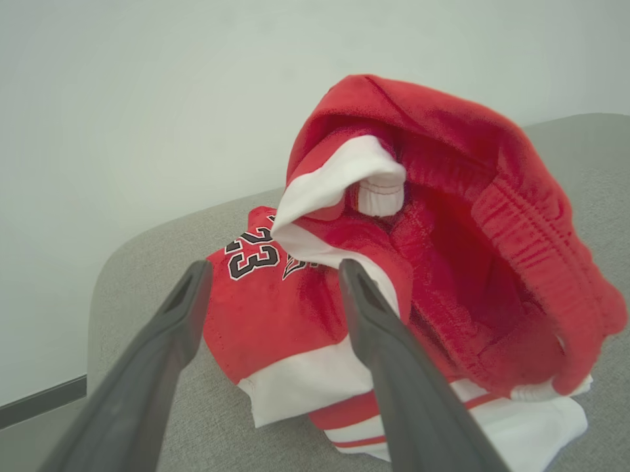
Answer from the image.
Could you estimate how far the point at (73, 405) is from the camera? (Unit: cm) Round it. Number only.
53
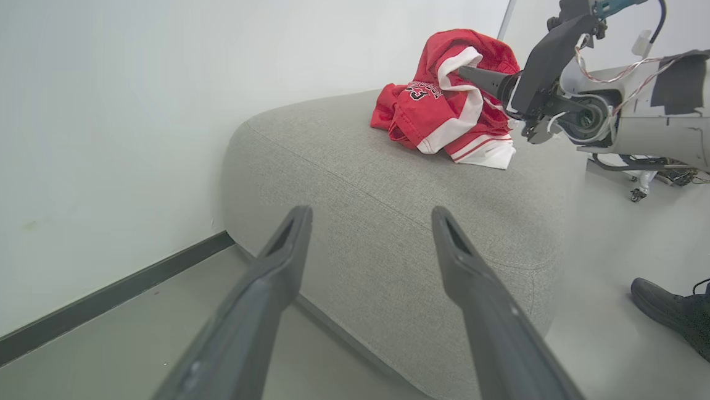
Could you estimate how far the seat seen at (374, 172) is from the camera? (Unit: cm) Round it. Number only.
41
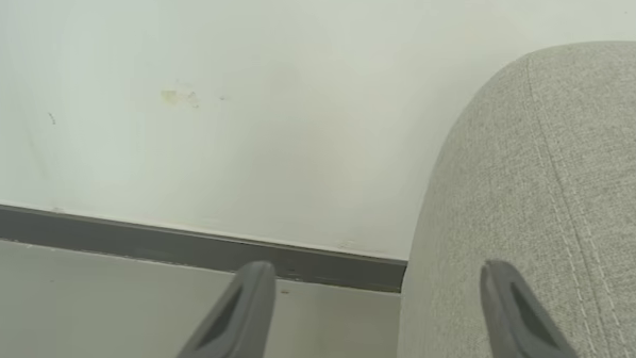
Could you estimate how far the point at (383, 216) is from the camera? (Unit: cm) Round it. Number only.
55
